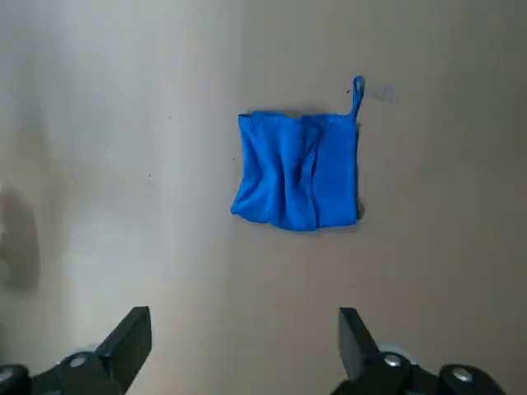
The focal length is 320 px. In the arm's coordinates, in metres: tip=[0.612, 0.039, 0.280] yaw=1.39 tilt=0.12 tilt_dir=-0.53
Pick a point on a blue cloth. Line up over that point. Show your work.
Blue cloth: pixel (299, 180)
Going straight down, the gripper lands at: (267, 195)
Error right in the picture ≈ 0.040 m
Error up in the picture ≈ 0.019 m
Picture right, in the arm's axes = (cos(yaw), sin(yaw)) = (cos(1.39), sin(1.39)) = (0.180, 0.984)
Picture up, in the arm's axes = (-sin(yaw), cos(yaw)) = (-0.984, 0.180)
Move = error right · picture right + error up · picture up = 0.040 · (0.180, 0.984) + 0.019 · (-0.984, 0.180) = (-0.011, 0.043) m
Goal = tip + move = (0.612, 0.039) + (-0.011, 0.043) = (0.601, 0.082) m
Distance to move = √((-0.011)² + 0.043²) = 0.044 m
Already lined up (within 0.02 m)? 0.044 ≥ 0.02, so no
